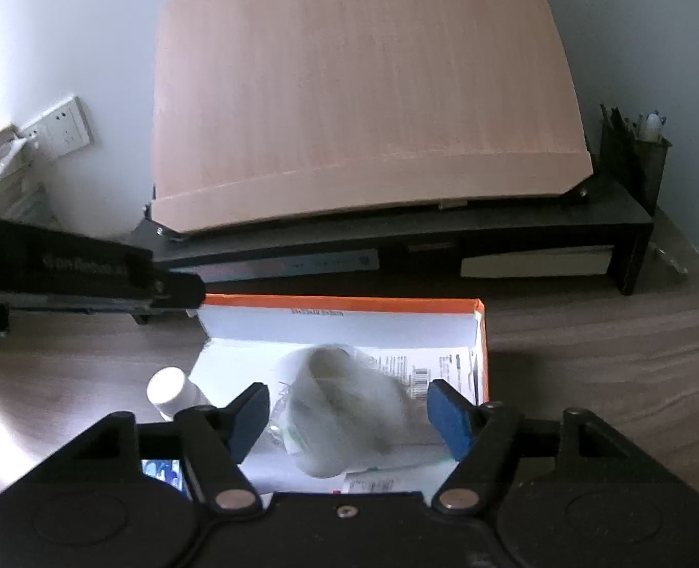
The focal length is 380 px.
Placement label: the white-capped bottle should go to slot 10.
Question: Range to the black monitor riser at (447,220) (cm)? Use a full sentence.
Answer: From where the picture was taken, the black monitor riser at (447,220) is about 27.3 centimetres away.

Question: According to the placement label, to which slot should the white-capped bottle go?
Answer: Slot 10

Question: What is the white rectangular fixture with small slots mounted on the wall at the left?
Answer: An electrical wall socket

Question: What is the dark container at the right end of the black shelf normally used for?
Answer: It is normally used for holding pens and other writing instruments.

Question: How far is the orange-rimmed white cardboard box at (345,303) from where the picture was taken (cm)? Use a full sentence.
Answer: The picture puts the orange-rimmed white cardboard box at (345,303) at a depth of 27.0 centimetres.

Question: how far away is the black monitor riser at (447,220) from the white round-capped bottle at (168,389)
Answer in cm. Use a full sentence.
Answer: The white round-capped bottle at (168,389) and the black monitor riser at (447,220) are 22.4 centimetres apart.

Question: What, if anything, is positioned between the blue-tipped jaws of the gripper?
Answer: A pale, translucent bundle

